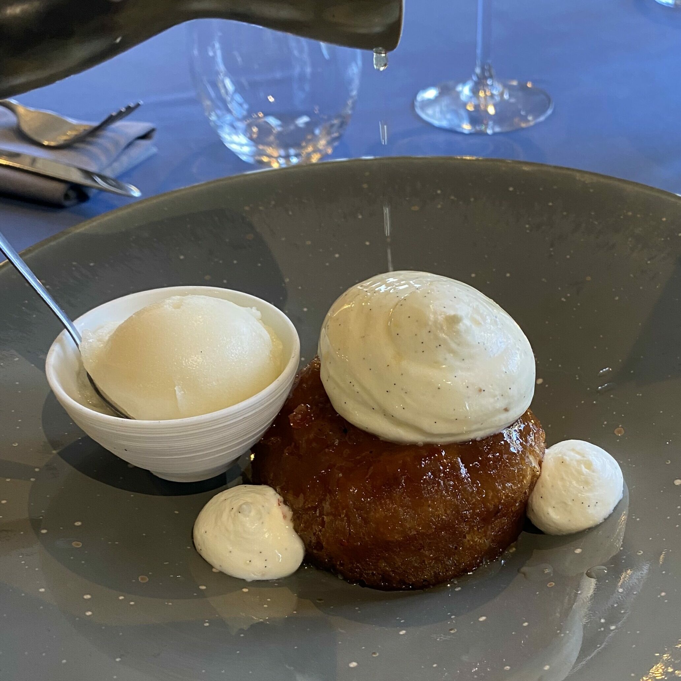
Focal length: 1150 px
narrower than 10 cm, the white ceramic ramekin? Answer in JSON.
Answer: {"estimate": true}
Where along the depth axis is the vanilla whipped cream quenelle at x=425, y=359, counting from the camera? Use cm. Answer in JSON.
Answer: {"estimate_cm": 35.8}
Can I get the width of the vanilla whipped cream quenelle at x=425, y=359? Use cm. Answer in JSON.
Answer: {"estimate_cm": 5.3}
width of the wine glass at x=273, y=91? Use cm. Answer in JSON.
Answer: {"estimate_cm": 7.7}
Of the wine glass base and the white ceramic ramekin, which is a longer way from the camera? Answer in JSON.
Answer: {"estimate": "wine glass base"}
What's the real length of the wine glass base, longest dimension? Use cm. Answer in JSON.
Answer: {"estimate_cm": 6.7}
